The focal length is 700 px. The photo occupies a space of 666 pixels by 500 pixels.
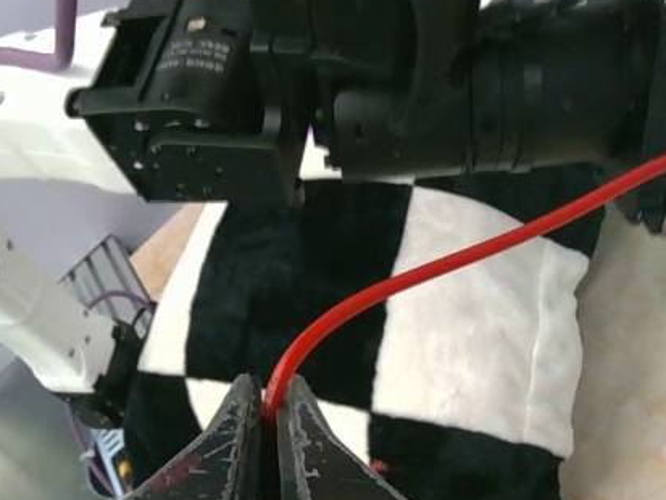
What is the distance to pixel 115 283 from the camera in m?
0.86

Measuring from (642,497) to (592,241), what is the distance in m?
0.18

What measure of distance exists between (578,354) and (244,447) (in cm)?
41.2

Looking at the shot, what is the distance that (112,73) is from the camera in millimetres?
273

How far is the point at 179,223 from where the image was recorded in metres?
0.87

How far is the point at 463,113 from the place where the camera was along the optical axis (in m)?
0.25

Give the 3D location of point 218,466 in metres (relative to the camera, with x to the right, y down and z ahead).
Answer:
(-0.015, 0.029, 0.091)

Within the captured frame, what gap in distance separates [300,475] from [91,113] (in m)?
0.21

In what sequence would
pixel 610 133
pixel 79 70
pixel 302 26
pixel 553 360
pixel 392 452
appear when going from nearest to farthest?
1. pixel 302 26
2. pixel 610 133
3. pixel 79 70
4. pixel 392 452
5. pixel 553 360

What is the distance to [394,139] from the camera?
256 mm

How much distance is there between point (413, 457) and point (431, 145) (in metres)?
0.23

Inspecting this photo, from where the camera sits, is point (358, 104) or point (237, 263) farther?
point (237, 263)

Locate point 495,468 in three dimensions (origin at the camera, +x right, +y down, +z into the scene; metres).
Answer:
(0.097, 0.131, 0.417)

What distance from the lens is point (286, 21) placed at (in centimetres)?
23.2

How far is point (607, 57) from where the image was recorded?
0.806 feet

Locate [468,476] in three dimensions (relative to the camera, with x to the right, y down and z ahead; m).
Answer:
(0.080, 0.135, 0.411)

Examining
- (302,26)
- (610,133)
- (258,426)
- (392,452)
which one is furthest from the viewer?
(392,452)

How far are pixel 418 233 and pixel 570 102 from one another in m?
0.21

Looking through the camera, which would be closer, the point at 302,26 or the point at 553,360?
the point at 302,26

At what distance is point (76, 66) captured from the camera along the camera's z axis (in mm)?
281

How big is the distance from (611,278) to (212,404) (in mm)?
331

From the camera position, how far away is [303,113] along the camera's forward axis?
0.26 metres

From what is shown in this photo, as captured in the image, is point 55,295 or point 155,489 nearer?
point 155,489
